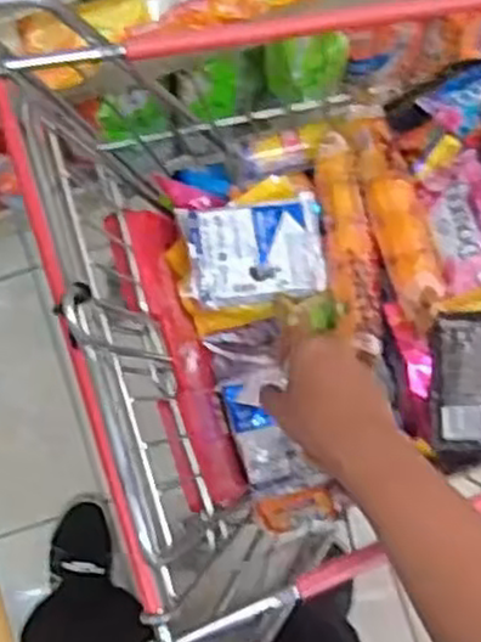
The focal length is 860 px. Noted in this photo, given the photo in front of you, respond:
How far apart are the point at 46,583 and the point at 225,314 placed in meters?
0.78

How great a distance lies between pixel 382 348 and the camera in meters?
0.76

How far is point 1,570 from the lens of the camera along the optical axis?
1.33m

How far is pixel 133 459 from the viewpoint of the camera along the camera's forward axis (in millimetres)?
536

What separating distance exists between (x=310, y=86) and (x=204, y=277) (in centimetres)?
54.5

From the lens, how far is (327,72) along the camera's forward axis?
1194 mm

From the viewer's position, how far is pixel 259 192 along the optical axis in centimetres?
78.4

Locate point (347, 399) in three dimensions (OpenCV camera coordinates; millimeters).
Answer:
(66, 49, 542)

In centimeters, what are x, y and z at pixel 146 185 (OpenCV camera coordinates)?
(-8.8, -12.6, 80.4)

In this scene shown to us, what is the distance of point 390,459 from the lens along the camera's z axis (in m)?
0.51

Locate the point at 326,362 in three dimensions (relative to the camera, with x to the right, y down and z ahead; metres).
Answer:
(0.055, 0.027, 0.566)

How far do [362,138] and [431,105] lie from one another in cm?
6.5

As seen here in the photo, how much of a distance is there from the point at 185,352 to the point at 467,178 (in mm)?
277

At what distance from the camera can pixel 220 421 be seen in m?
0.78

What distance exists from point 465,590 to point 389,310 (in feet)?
1.05

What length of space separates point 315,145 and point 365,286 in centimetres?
16.3

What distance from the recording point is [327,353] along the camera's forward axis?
0.57 m

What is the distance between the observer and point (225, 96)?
1.16 m
